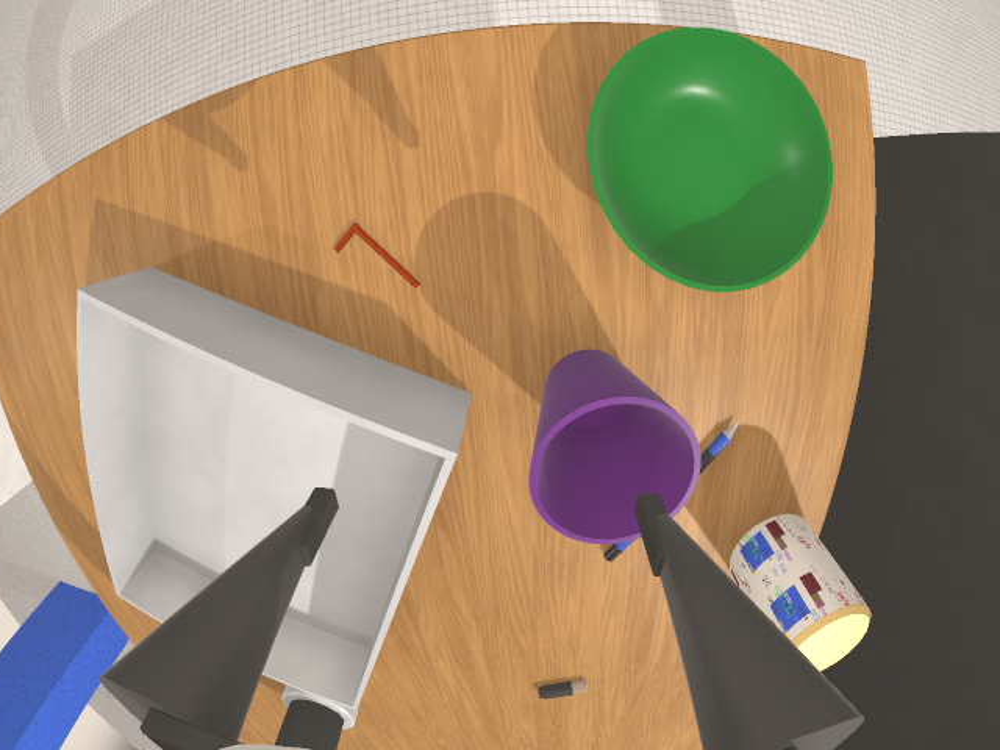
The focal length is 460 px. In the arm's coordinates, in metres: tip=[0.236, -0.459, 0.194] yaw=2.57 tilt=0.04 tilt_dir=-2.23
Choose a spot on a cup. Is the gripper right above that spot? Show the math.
Cup: at (607, 450)
Spot straight below the gripper: (500, 352)
Error right in the picture ≈ 0.061 m
Error up in the picture ≈ -0.048 m
Picture right, in the arm's axes = (cos(yaw), sin(yaw)) = (cos(2.57), sin(2.57)) = (-0.841, 0.541)
Picture up, in the arm's axes = (-sin(yaw), cos(yaw)) = (-0.541, -0.841)
Move = error right × picture right + error up × picture up = 0.061 × (-0.841, 0.541) + (-0.048) × (-0.541, -0.841) = (-0.025, 0.073) m
Target = tip + move = (0.236, -0.459) + (-0.025, 0.073) = (0.211, -0.386) m
Length of the move = √((-0.025)² + 0.073²) = 0.077 m
Lined up (within 0.02 m)? 0.077 ≥ 0.02, so no
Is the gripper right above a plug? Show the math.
Plug: at (561, 689)
Spot straight below the gripper: (500, 352)
Error right in the picture ≈ 0.054 m
Error up in the picture ≈ -0.334 m
Picture right, in the arm's axes = (cos(yaw), sin(yaw)) = (cos(2.57), sin(2.57)) = (-0.841, 0.541)
Picture up, in the arm's axes = (-sin(yaw), cos(yaw)) = (-0.541, -0.841)
Move = error right × picture right + error up × picture up = 0.054 × (-0.841, 0.541) + (-0.334) × (-0.541, -0.841) = (0.135, 0.310) m
Target = tip + move = (0.236, -0.459) + (0.135, 0.310) = (0.371, -0.149) m
Length of the move = √(0.135² + 0.310²) = 0.338 m
Lined up (within 0.02 m)? 0.338 ≥ 0.02, so no
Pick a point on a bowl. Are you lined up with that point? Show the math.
Bowl: at (710, 158)
Spot straight below the gripper: (500, 352)
Error right in the picture ≈ 0.115 m
Error up in the picture ≈ 0.115 m
Picture right, in the arm's axes = (cos(yaw), sin(yaw)) = (cos(2.57), sin(2.57)) = (-0.841, 0.541)
Picture up, in the arm's axes = (-sin(yaw), cos(yaw)) = (-0.541, -0.841)
Move = error right × picture right + error up × picture up = 0.115 × (-0.841, 0.541) + 0.115 × (-0.541, -0.841) = (-0.159, -0.034) m
Target = tip + move = (0.236, -0.459) + (-0.159, -0.034) = (0.077, -0.493) m
Length of the move = √((-0.159)² + (-0.034)²) = 0.163 m
Lined up (within 0.02 m)? 0.163 ≥ 0.02, so no
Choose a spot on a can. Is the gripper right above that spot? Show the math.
Can: at (800, 588)
Spot straight below the gripper: (500, 352)
Error right in the picture ≈ 0.194 m
Error up in the picture ≈ -0.132 m
Picture right, in the arm's axes = (cos(yaw), sin(yaw)) = (cos(2.57), sin(2.57)) = (-0.841, 0.541)
Picture up, in the arm's axes = (-sin(yaw), cos(yaw)) = (-0.541, -0.841)
Move = error right × picture right + error up × picture up = 0.194 × (-0.841, 0.541) + (-0.132) × (-0.541, -0.841) = (-0.092, 0.216) m
Target = tip + move = (0.236, -0.459) + (-0.092, 0.216) = (0.144, -0.243) m
Length of the move = √((-0.092)² + 0.216²) = 0.235 m
Lined up (within 0.02 m)? 0.235 ≥ 0.02, so no
